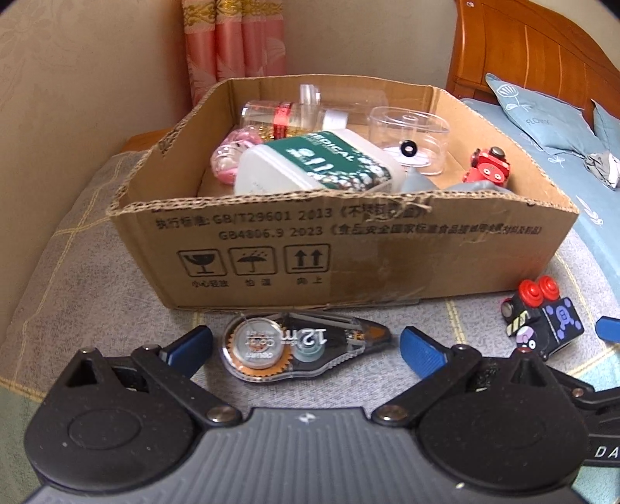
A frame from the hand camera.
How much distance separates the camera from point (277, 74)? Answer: approx. 31.4 inches
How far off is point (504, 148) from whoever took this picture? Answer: approx. 7.1 inches
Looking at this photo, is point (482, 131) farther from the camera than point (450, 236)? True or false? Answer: true
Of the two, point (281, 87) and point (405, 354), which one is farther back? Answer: point (281, 87)
